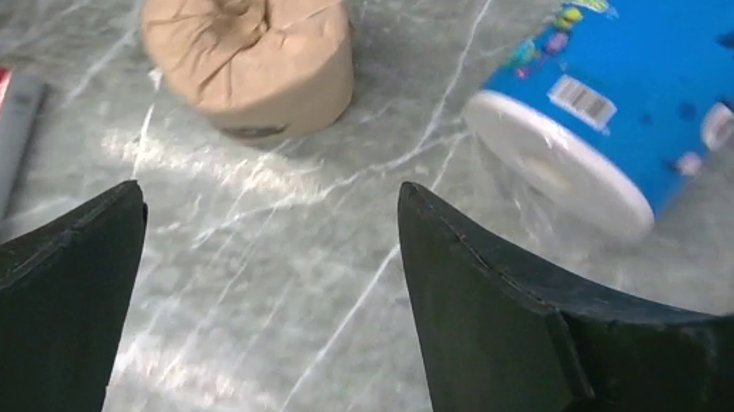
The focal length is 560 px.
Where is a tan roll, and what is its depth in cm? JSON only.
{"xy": [244, 19], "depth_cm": 29.4}
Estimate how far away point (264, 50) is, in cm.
28.4
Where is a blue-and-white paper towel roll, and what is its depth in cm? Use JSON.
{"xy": [609, 107], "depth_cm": 25.1}
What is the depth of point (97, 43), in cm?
43.3
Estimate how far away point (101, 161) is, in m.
0.413
